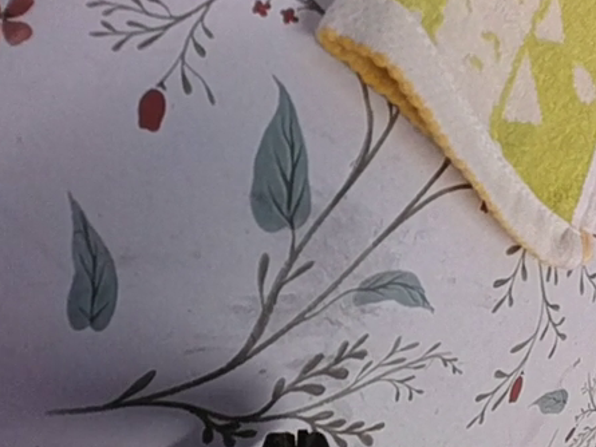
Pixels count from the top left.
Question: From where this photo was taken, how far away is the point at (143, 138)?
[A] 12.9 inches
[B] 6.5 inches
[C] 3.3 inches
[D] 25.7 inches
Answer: [C] 3.3 inches

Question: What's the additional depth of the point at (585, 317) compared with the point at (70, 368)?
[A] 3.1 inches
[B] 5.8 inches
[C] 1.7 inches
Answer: [A] 3.1 inches

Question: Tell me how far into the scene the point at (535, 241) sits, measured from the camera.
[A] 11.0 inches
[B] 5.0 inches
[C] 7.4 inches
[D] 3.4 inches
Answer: [B] 5.0 inches

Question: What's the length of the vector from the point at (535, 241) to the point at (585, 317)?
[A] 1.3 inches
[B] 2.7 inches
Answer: [B] 2.7 inches

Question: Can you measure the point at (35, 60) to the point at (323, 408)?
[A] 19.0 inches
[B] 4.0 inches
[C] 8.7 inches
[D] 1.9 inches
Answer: [B] 4.0 inches

